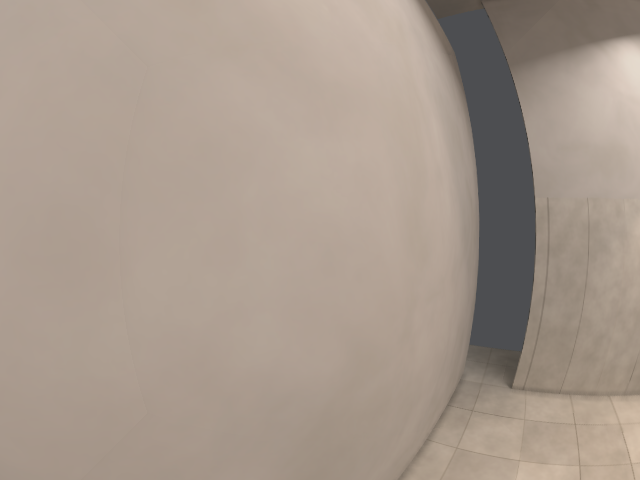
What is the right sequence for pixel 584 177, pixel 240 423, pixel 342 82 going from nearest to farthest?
pixel 240 423 < pixel 342 82 < pixel 584 177

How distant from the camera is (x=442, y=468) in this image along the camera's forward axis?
0.620 metres

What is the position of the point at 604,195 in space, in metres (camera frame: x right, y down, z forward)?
(1.467, -0.229, 0.706)

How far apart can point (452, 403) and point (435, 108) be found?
1378 mm

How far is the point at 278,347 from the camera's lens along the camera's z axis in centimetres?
23.3

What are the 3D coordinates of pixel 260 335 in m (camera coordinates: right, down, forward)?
(-0.054, 0.087, 0.218)

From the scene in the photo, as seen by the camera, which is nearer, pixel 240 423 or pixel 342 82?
pixel 240 423

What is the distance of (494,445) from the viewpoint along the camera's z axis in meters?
0.655

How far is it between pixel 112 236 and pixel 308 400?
0.878 feet

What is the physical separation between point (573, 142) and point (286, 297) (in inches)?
63.10

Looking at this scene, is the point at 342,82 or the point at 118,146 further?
the point at 342,82

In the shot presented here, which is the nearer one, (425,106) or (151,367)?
(151,367)

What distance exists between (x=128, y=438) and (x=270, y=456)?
0.555 ft

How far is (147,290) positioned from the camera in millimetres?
146

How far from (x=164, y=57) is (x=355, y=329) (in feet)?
1.214

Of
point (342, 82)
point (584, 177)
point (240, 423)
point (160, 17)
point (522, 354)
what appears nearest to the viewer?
point (160, 17)

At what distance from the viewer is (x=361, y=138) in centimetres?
33.5

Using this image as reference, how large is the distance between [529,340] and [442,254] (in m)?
1.026

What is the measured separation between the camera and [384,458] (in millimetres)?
474

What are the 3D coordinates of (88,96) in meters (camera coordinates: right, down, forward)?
(-0.156, -0.096, 0.101)

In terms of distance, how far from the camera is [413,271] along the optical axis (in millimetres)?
481

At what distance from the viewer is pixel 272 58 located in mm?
216

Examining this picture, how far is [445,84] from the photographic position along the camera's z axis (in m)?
0.825
